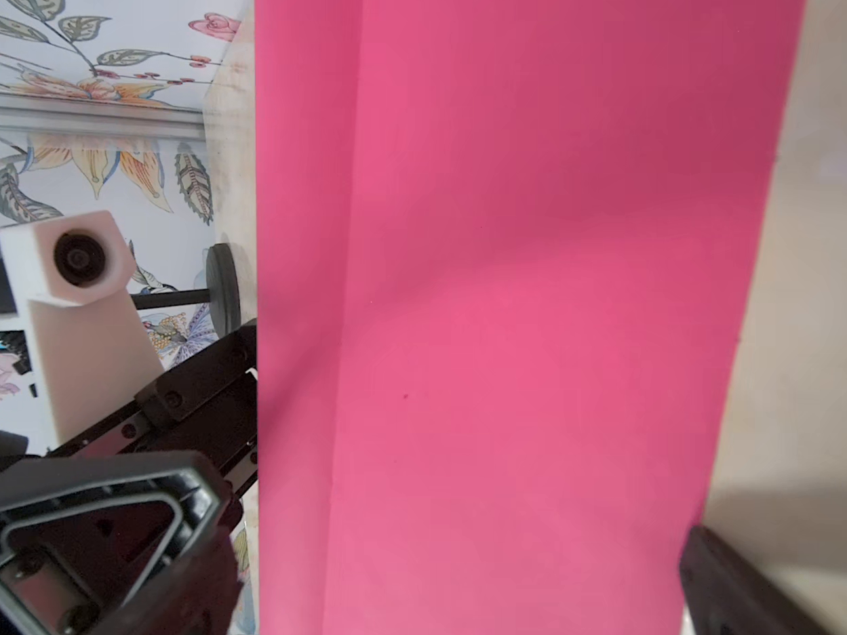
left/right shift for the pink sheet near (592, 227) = 28 mm to the right
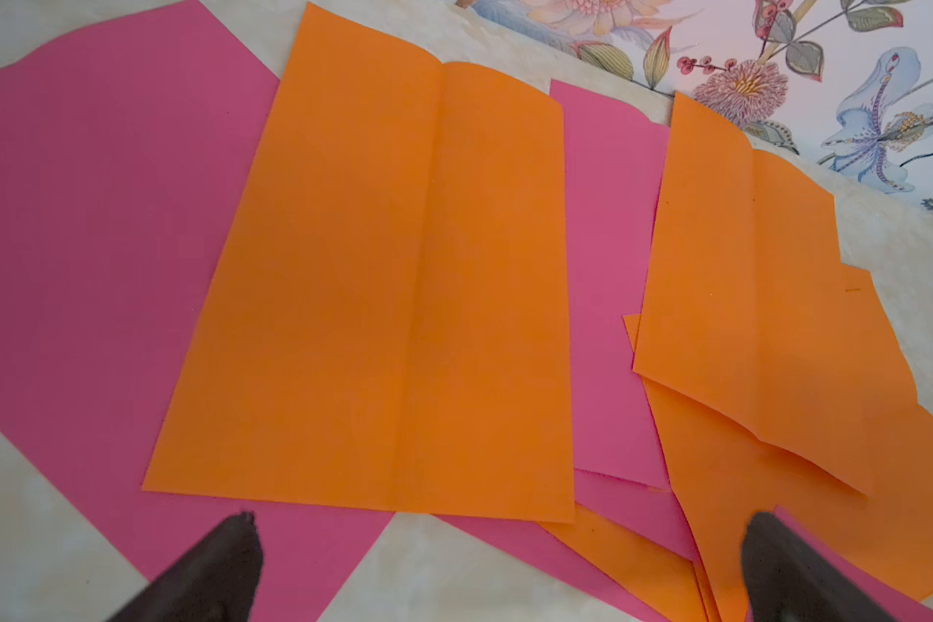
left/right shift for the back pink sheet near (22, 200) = 229 mm to the left
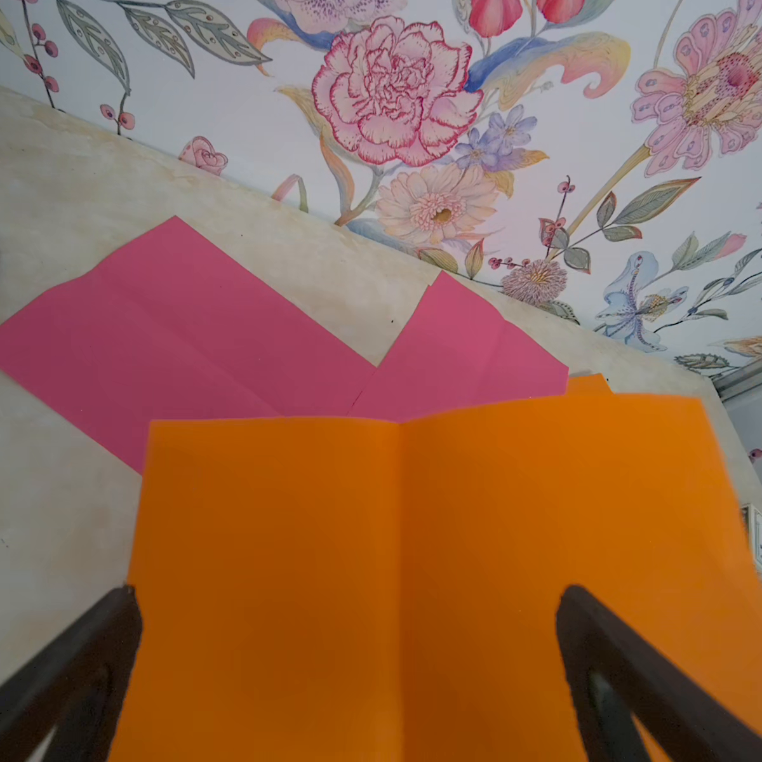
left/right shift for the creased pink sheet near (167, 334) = 154 mm to the left
